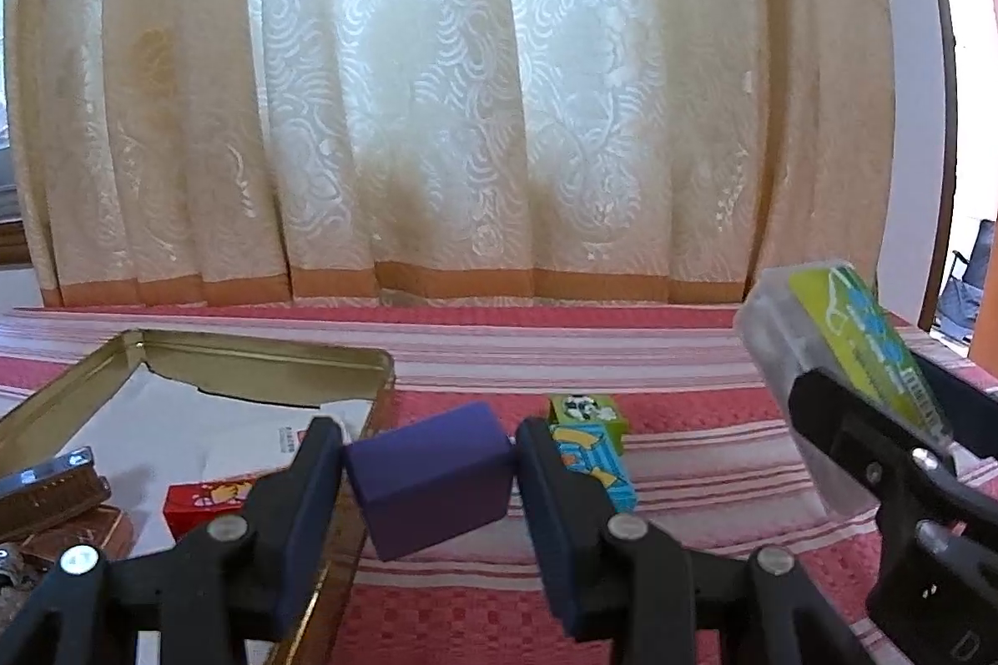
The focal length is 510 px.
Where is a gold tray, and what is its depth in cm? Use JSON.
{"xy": [58, 407], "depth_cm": 24.5}
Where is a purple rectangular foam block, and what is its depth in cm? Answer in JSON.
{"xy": [430, 482], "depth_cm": 10.8}
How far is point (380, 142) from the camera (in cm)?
48.4
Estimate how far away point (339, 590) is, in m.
0.17
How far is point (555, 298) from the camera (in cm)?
52.5
